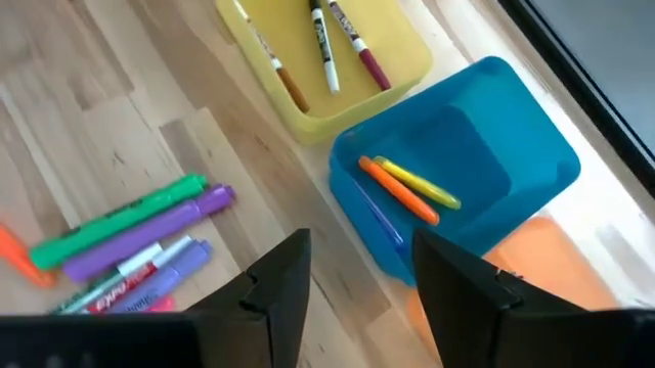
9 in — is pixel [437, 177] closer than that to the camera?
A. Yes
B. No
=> B
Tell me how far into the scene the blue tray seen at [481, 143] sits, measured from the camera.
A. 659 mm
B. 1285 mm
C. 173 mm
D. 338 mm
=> D
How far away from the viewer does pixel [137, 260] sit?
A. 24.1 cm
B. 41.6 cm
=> A
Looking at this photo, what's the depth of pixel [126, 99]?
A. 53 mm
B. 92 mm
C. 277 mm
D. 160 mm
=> C
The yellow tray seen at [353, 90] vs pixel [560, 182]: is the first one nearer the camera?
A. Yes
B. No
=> B
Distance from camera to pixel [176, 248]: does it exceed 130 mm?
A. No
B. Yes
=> B
